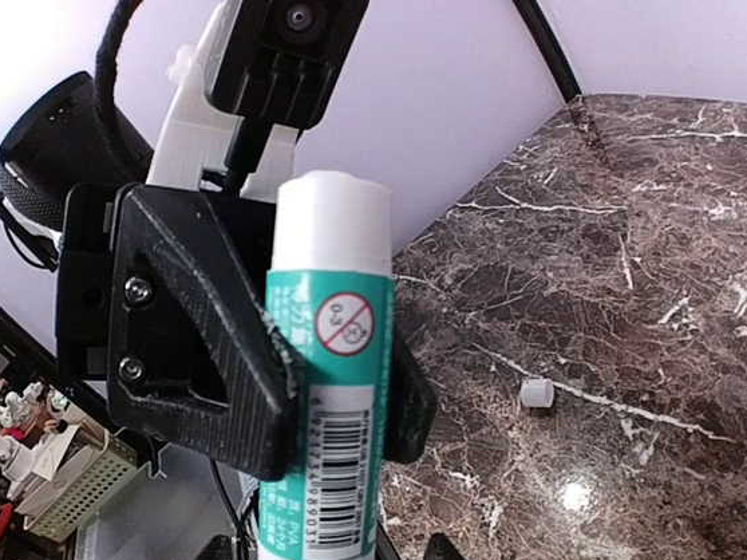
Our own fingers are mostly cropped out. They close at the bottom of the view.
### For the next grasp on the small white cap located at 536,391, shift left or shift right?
right

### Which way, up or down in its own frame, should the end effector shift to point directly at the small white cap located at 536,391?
down

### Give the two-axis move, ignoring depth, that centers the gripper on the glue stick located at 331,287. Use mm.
right: 0 and up: 61

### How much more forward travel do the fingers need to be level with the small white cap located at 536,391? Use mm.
229

